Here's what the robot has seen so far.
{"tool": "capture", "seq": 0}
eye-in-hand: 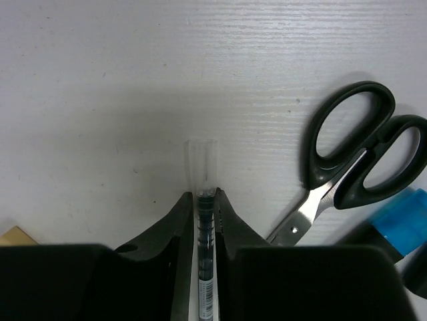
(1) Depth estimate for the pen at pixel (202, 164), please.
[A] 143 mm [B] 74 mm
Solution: A
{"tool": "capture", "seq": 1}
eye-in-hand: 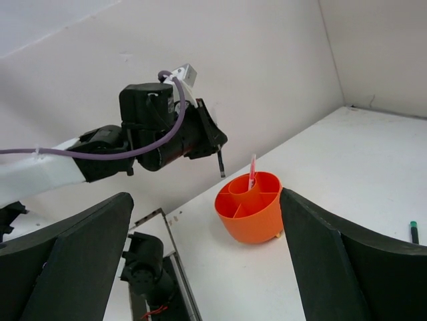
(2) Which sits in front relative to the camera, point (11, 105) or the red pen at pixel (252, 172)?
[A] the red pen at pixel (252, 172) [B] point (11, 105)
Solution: A
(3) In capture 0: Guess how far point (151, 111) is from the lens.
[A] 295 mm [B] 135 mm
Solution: B
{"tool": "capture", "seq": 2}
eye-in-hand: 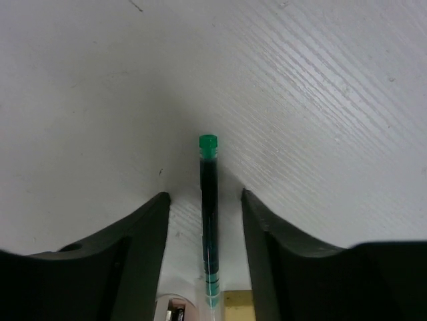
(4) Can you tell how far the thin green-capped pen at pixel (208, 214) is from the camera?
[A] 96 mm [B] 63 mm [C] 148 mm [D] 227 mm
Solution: C
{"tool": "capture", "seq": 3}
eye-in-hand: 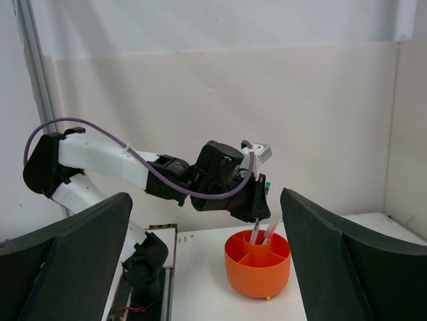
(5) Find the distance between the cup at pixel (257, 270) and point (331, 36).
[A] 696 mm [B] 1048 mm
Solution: A
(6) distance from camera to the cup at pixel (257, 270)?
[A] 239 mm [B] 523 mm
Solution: B
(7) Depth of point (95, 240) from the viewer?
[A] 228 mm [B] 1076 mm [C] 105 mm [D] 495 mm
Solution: C
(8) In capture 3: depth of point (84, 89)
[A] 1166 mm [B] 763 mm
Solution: B
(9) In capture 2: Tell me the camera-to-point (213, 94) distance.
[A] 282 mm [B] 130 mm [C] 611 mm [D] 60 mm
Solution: B
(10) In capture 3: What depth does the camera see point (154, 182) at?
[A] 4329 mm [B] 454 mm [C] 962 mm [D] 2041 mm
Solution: B
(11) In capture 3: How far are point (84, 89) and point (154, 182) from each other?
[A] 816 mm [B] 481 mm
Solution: B
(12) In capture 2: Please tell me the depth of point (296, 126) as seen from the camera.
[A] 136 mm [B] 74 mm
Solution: A
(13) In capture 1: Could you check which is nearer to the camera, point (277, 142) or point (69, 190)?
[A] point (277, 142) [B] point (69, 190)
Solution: B
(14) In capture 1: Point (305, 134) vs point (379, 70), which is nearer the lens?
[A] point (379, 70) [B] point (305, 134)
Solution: A
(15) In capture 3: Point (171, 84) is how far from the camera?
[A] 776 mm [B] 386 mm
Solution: A
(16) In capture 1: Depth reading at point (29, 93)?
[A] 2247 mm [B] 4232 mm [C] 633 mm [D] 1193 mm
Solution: C
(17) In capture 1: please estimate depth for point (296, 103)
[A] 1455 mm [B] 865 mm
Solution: B
